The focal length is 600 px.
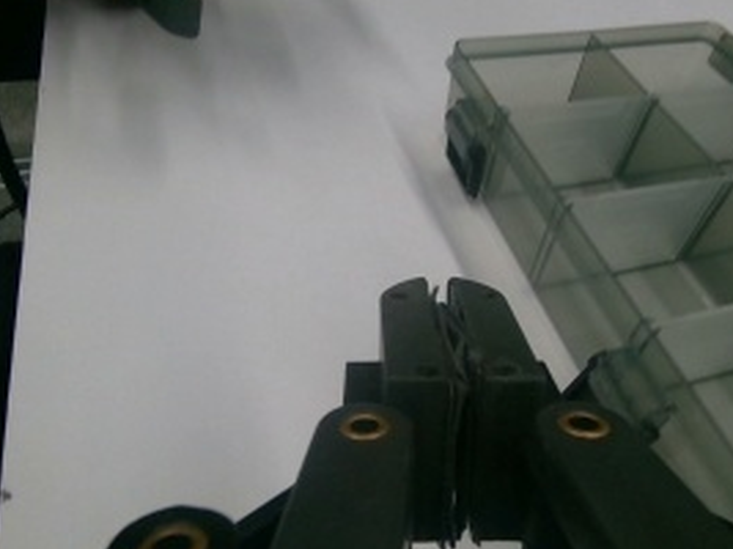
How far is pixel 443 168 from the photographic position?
25.8 cm

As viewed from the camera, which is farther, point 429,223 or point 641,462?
point 429,223

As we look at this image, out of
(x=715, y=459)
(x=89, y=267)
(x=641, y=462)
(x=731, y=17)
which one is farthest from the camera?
(x=731, y=17)

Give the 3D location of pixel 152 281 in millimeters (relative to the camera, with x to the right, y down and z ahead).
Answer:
(-75, 3, 212)

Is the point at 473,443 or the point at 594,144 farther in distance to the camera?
the point at 594,144

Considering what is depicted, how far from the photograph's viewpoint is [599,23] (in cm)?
35.0

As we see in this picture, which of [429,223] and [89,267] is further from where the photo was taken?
[429,223]

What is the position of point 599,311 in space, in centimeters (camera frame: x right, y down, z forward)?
(6.7, 1.1, 17.0)

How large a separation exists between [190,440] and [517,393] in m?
0.12

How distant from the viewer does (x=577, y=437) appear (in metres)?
0.07

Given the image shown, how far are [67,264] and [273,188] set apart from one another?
0.08 metres

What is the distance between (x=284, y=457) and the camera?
0.17m

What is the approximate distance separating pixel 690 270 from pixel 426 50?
180 mm

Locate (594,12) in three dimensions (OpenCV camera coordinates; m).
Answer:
(0.138, -0.159, 0.360)

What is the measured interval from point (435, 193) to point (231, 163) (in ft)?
0.28

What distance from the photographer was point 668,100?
0.23 m

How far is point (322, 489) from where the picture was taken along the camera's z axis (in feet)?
0.20

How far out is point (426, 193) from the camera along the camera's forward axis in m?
0.25

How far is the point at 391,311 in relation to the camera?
0.316 ft

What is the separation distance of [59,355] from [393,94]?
18.8cm

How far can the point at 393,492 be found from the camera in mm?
60

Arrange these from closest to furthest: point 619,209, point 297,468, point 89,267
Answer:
point 297,468
point 619,209
point 89,267

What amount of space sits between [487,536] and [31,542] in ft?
0.43
